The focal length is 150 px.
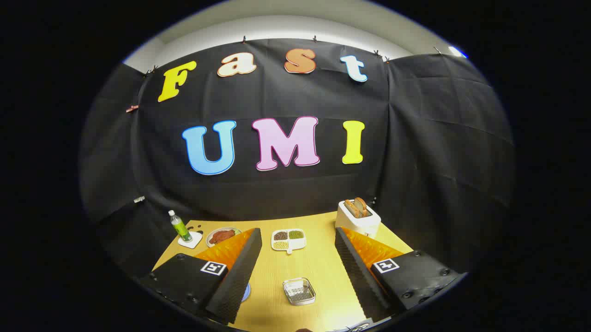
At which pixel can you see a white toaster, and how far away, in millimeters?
(358, 222), 479 millimeters

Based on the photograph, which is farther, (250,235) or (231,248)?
(250,235)

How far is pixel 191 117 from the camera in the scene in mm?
616

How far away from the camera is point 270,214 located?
0.864 metres

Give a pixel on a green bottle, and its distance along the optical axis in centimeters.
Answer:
(179, 226), 51.2 centimeters

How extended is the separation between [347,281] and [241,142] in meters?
0.830

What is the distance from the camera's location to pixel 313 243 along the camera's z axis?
59.2 cm

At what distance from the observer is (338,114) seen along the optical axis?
2.495 ft

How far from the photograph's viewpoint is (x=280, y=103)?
0.689m

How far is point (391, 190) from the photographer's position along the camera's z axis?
0.891m

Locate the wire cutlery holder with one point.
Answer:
[299,291]

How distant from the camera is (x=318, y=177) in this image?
2.781ft

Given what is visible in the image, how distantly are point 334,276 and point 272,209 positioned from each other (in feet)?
1.860

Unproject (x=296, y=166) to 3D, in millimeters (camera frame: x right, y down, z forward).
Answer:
(-14, -37, 806)

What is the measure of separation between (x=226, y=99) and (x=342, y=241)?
2.712ft

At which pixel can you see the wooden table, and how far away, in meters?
[323,272], 0.417 meters

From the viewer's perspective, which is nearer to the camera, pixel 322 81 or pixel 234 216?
pixel 322 81

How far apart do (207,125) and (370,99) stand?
0.959 meters

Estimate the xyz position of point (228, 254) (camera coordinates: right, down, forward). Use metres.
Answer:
(-0.053, 0.070, 0.088)

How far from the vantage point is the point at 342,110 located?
0.758 m

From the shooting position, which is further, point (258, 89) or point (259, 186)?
point (259, 186)
